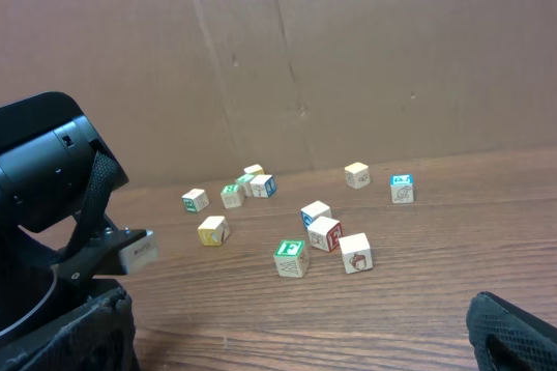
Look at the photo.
Prompt: would 57 centimeters of forward travel leave the gripper short of the blue-faced cube located at (400,180)
[A] Yes
[B] No
Response: B

Prompt: is the gripper right of the blue-faced cube located at (400,180)
[A] Yes
[B] No
Response: B

